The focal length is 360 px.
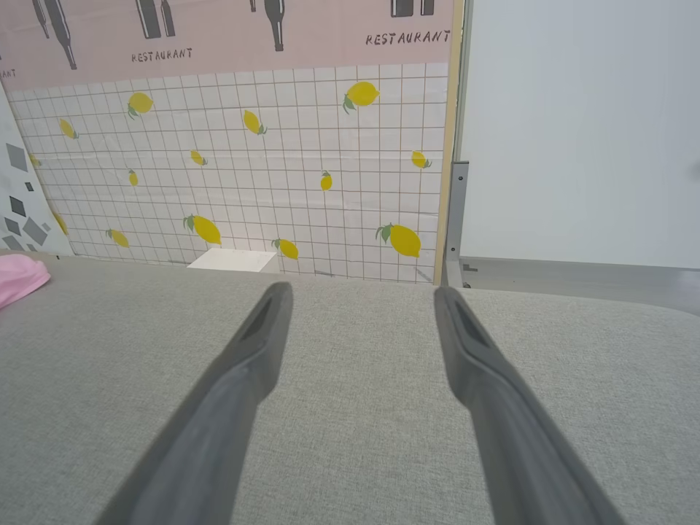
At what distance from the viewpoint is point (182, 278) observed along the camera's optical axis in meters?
0.497

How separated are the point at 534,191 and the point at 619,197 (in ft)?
0.666

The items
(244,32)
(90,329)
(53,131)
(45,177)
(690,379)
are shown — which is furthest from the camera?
(45,177)

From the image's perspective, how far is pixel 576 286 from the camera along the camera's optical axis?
1.040 metres

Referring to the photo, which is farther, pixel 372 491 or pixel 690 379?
pixel 690 379

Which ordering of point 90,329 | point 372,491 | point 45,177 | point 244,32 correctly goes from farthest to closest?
point 45,177
point 244,32
point 90,329
point 372,491

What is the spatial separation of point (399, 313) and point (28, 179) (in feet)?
4.475

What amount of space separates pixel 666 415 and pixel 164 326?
0.455m

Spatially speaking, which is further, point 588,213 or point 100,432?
point 588,213

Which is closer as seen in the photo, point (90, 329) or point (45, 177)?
point (90, 329)

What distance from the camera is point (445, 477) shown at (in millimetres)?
230

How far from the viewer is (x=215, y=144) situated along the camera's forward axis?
36.64 inches

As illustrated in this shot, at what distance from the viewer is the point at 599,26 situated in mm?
754

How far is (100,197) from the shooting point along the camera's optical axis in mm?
1103

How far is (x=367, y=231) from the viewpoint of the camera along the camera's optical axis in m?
0.943

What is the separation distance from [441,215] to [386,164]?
18.2 centimetres

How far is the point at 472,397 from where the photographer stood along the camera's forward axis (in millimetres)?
80

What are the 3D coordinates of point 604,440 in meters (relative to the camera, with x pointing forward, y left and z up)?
(0.248, -0.178, -0.125)

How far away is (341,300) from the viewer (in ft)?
1.385

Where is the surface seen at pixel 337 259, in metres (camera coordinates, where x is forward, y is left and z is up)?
(1.005, 0.033, 0.007)

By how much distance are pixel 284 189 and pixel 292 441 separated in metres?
0.769

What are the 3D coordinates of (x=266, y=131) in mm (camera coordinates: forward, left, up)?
(884, 203, 322)

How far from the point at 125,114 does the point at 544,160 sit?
43.16 inches
